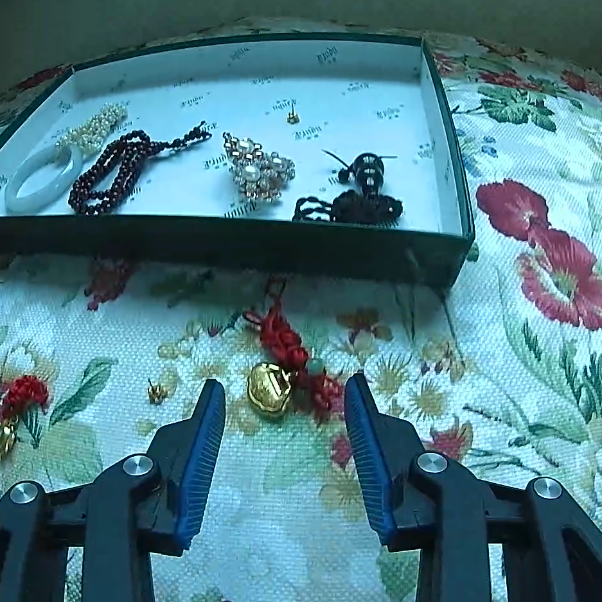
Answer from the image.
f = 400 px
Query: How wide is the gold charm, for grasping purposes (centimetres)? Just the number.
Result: 1.7
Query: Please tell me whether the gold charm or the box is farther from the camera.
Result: box
